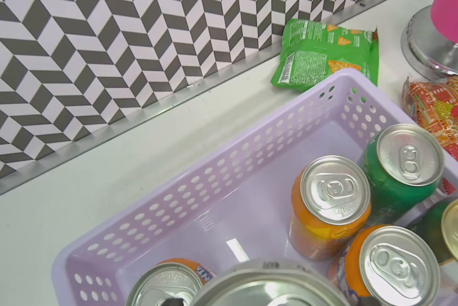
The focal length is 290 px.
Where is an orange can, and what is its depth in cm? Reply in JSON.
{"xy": [331, 189], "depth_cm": 23.2}
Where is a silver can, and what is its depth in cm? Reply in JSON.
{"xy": [170, 281], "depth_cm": 20.0}
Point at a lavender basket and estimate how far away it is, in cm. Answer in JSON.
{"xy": [213, 217], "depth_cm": 33.7}
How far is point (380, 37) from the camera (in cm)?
46.8
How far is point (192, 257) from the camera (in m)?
0.317
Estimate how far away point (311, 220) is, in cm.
22.7
